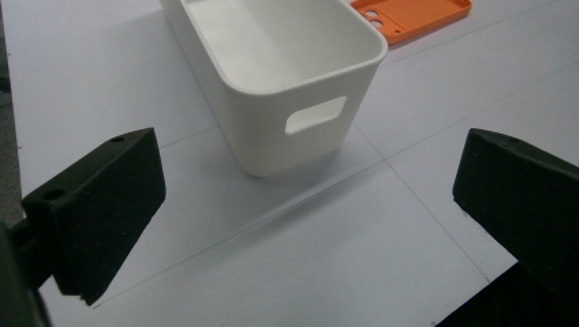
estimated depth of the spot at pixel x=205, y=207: 21 cm.
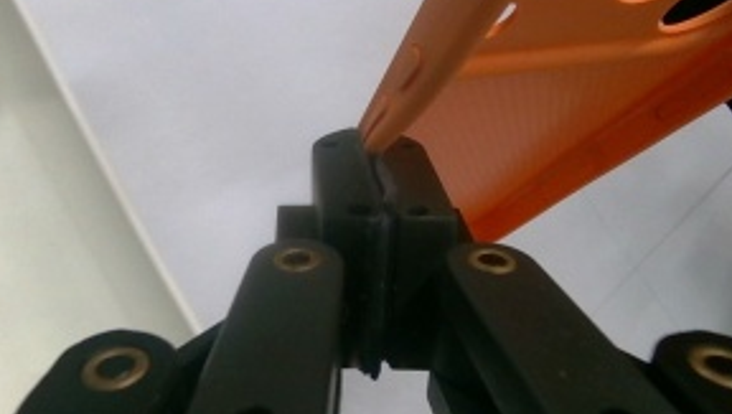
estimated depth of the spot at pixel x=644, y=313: 40 cm.
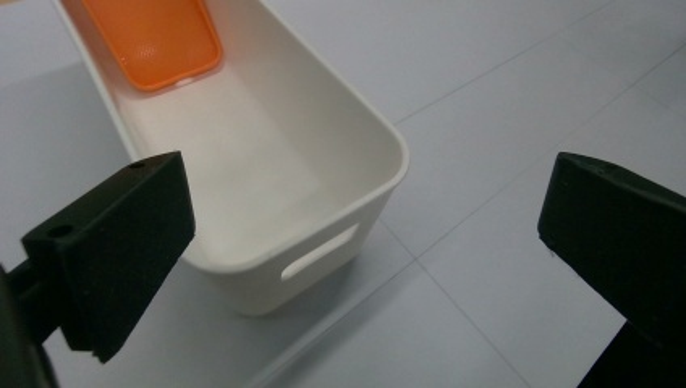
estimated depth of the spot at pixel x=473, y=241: 23 cm.
